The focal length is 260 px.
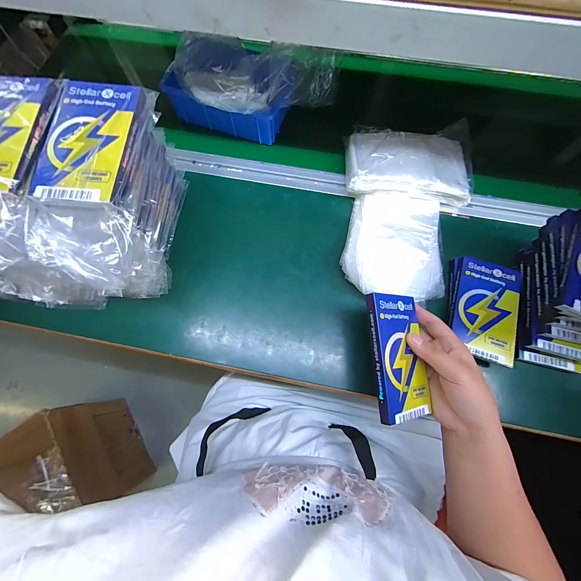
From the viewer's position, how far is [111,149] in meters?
0.24

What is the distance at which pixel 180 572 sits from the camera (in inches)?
6.10

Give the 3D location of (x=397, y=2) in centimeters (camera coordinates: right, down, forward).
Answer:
(9.5, -25.7, 23.2)

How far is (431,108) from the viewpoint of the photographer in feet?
1.99

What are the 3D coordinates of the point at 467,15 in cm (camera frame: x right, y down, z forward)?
(15.9, -24.8, 23.4)

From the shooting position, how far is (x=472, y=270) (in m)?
0.36

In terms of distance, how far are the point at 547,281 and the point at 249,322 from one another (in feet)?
1.24

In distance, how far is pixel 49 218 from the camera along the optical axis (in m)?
0.24

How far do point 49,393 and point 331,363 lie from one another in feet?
4.31

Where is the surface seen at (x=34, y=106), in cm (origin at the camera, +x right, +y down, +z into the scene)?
(-25.1, -18.0, 25.5)

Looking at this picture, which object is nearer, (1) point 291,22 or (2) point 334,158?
(1) point 291,22

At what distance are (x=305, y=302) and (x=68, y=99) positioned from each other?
13.21 inches

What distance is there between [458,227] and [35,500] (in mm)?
1264

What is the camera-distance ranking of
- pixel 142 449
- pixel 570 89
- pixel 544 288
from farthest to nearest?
pixel 142 449
pixel 570 89
pixel 544 288

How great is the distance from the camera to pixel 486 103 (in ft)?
1.87

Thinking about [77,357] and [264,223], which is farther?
[77,357]

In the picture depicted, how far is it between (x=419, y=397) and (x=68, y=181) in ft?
1.34

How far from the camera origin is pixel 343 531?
7.70 inches

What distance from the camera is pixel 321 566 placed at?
0.18 metres

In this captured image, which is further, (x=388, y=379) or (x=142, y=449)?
(x=142, y=449)

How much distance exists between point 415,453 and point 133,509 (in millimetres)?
385

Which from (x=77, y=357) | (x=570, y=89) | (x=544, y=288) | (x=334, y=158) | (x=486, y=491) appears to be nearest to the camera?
(x=486, y=491)

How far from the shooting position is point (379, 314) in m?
0.28
